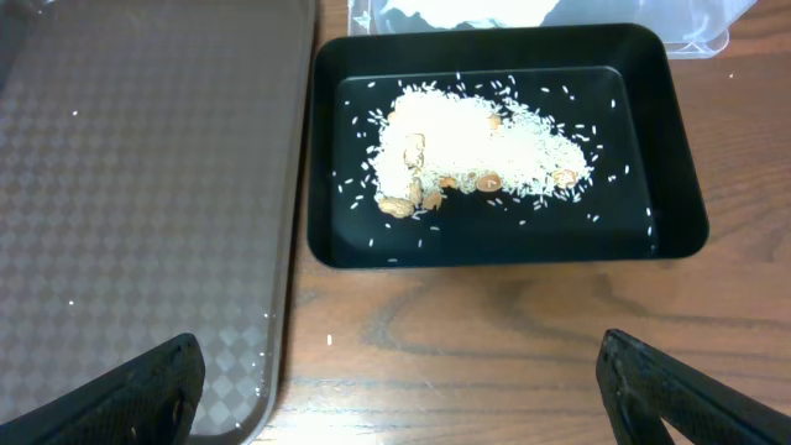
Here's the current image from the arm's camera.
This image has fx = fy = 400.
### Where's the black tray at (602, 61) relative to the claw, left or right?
right

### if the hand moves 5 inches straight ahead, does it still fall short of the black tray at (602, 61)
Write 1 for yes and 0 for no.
1

